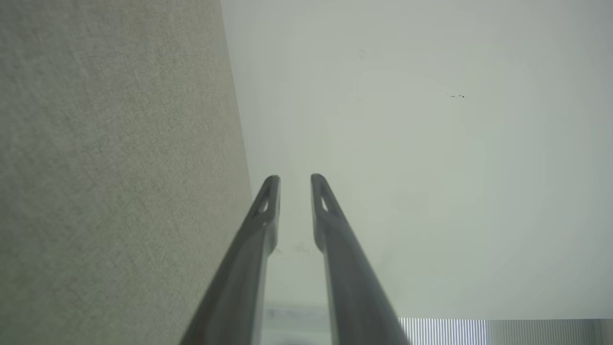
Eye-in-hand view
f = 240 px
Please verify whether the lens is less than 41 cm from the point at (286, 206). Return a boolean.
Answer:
false
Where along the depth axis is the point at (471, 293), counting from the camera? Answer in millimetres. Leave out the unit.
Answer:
898
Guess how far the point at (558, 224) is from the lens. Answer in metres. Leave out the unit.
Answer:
0.709
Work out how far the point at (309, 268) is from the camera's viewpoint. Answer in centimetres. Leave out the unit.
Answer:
99.7
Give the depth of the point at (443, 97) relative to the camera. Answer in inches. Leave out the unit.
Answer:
22.5
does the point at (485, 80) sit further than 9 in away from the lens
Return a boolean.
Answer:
true
